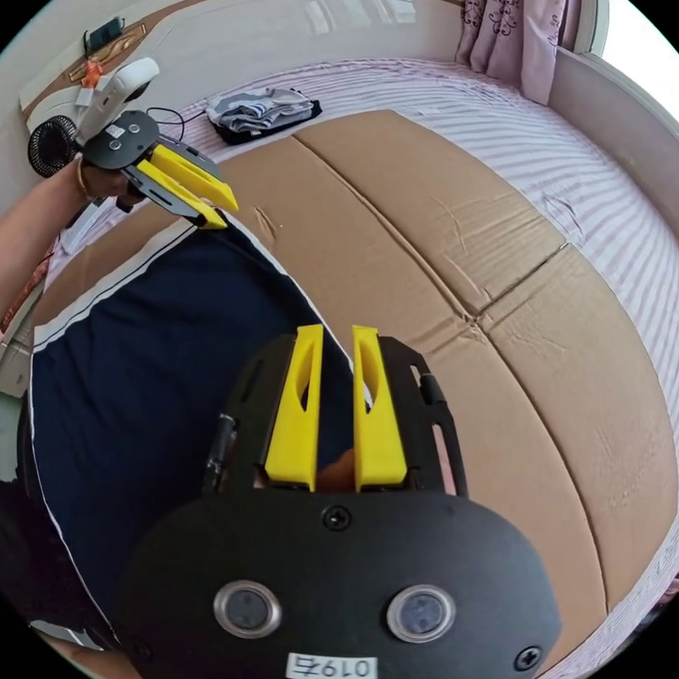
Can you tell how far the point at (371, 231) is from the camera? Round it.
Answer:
36 cm.
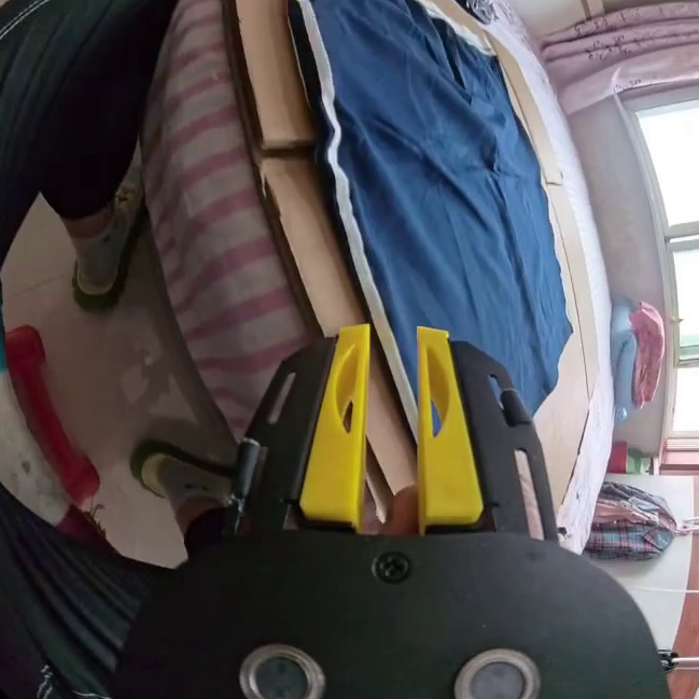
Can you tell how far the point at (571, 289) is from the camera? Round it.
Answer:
77 cm.
